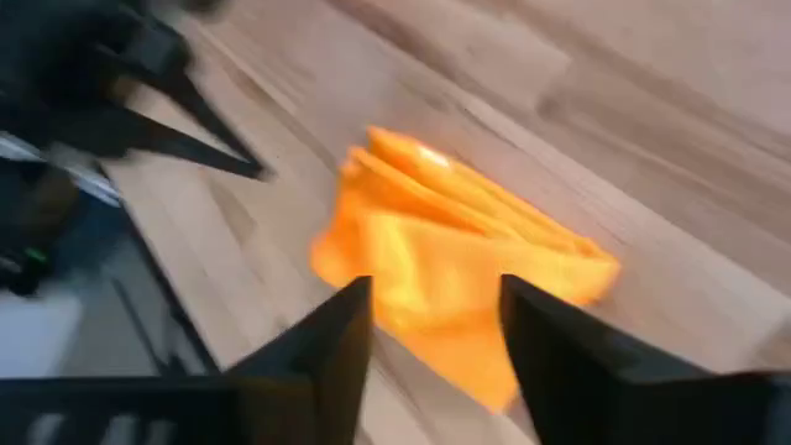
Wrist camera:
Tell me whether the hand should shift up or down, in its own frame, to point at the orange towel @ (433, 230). down
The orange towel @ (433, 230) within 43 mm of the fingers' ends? no
